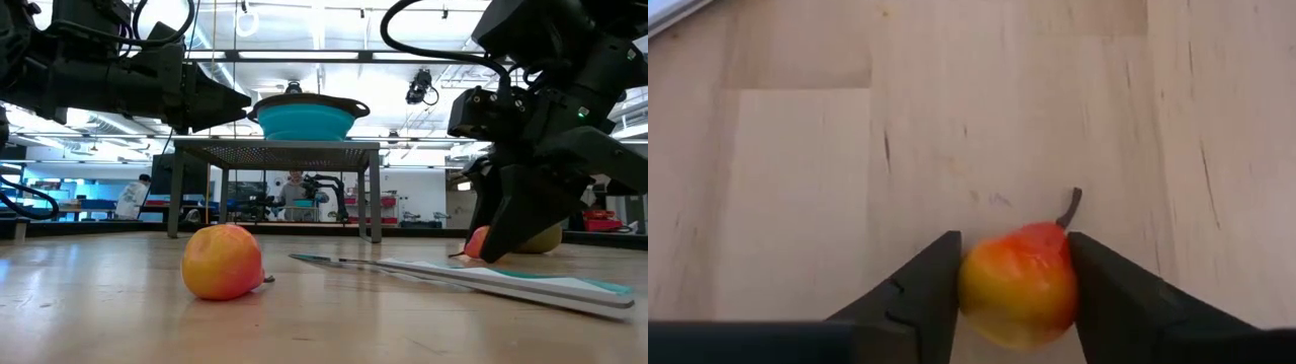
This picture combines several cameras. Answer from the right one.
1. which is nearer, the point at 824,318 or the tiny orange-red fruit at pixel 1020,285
tiny orange-red fruit at pixel 1020,285
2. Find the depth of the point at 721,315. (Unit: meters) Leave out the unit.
0.108
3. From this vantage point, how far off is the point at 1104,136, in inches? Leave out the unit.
4.8
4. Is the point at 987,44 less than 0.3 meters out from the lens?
Yep
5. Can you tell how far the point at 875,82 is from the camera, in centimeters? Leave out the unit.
12.3
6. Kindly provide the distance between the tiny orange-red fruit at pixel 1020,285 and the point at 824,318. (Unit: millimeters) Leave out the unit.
59
